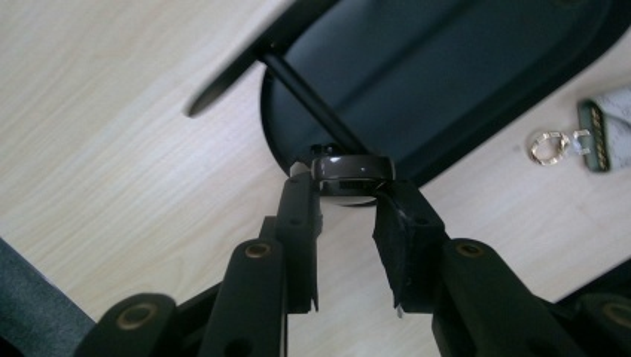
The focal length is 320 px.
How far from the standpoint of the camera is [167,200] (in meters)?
0.28

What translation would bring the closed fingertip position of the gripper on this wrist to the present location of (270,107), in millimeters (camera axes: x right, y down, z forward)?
(-46, -65, 148)

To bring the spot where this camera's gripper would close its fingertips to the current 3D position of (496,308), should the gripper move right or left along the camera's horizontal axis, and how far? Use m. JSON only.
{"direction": "right", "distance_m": 0.021}

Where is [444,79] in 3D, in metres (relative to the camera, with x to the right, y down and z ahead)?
(0.102, -0.079, 0.255)

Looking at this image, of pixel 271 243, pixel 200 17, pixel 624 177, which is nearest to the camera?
pixel 271 243

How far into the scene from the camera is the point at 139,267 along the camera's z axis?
0.30 m

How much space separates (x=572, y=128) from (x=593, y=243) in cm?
11.0

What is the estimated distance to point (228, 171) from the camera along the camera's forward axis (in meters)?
0.27

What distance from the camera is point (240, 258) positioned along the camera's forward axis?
69 mm

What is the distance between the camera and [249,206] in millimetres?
282

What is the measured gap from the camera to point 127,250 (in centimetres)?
29.2

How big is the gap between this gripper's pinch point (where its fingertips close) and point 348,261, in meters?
0.19

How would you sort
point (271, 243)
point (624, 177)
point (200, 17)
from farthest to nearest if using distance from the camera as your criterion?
point (624, 177)
point (200, 17)
point (271, 243)

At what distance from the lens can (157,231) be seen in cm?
28.7

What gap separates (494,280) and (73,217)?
1.097 feet

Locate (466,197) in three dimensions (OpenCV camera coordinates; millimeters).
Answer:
(131, 16, 280)

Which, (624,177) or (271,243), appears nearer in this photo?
(271,243)

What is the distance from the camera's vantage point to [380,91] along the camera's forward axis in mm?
257

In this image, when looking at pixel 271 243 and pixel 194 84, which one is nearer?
pixel 271 243

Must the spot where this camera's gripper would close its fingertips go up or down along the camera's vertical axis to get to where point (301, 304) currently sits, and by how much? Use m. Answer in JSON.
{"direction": "down", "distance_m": 0.022}

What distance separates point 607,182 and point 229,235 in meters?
0.33

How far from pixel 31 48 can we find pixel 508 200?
1.341 feet

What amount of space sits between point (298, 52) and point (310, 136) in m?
0.07

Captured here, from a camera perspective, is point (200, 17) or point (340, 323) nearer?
point (200, 17)

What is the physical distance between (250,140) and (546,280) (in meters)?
0.30

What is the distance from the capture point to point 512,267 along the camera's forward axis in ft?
0.97

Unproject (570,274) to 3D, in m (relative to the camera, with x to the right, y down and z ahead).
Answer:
(0.237, 0.089, 0.297)
